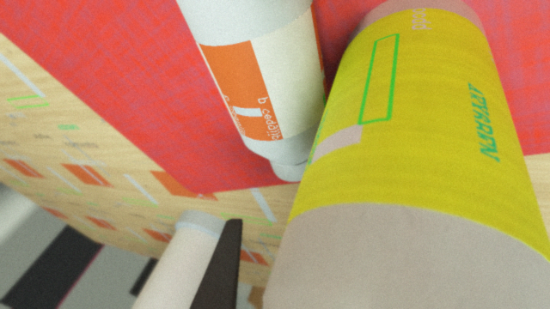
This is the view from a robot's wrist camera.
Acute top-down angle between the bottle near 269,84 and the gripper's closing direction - 73°
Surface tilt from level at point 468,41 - 90°
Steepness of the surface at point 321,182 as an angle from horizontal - 90°
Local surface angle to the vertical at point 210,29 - 82°
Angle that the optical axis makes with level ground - 37°
